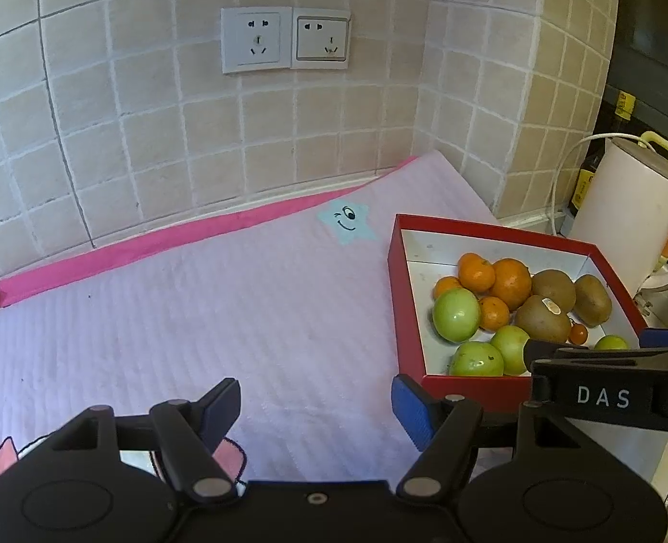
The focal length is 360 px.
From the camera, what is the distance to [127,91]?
12.80 inches

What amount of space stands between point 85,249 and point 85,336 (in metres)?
0.147

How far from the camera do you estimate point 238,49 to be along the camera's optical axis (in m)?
0.361

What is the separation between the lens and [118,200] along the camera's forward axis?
15.55 inches

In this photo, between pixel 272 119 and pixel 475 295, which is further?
pixel 272 119

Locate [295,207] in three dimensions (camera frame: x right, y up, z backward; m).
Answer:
(-0.055, 0.093, -0.509)

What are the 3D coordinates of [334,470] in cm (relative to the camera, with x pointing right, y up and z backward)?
(0.1, -15.2, -24.6)

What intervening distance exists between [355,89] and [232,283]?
12.91 inches

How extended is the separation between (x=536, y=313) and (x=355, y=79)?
39.1 centimetres

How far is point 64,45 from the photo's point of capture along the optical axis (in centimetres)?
24.6

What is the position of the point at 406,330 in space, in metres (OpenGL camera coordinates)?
(0.065, -0.052, -0.313)

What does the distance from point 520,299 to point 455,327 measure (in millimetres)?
100

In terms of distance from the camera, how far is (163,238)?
0.428 metres

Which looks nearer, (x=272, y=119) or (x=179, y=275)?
(x=179, y=275)

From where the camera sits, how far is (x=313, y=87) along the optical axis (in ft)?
1.465

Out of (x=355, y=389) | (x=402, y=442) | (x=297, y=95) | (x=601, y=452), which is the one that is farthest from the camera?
(x=297, y=95)

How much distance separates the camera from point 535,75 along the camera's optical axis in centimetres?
35.8

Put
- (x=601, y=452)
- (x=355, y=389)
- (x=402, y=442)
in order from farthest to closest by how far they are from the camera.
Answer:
1. (x=355, y=389)
2. (x=402, y=442)
3. (x=601, y=452)

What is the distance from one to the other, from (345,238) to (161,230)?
0.243 m

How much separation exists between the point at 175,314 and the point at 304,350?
14.6 cm

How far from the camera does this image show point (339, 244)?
464mm

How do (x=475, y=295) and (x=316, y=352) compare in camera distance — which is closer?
(x=316, y=352)

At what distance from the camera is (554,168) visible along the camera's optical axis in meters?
0.501
